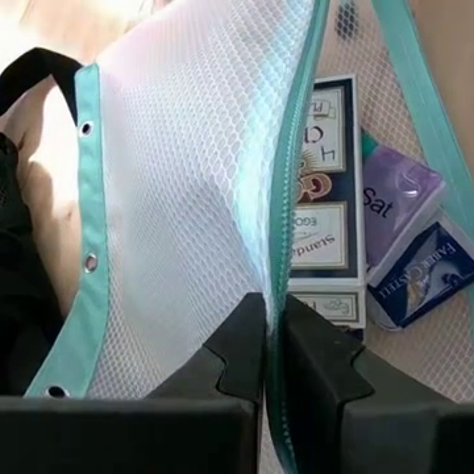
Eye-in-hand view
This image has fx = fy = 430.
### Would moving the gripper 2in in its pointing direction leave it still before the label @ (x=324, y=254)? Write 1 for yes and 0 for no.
1

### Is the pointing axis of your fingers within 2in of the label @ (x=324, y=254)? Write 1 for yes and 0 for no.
1

